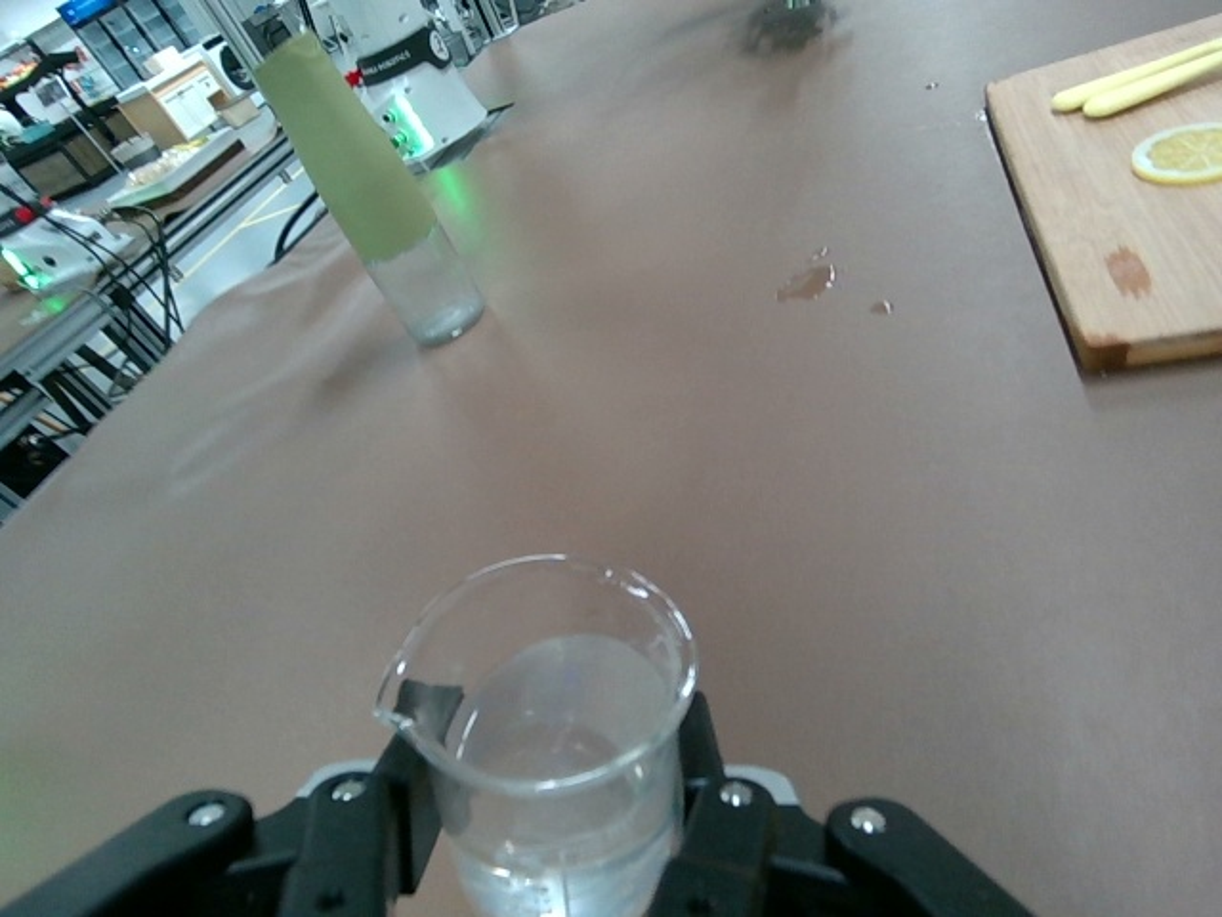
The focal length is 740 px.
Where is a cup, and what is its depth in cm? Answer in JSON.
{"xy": [541, 682], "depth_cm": 16.2}
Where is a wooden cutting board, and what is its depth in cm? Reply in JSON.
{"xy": [1131, 247], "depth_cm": 36.6}
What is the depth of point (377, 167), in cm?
54.2
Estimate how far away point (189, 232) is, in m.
1.587
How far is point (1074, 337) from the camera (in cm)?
35.2
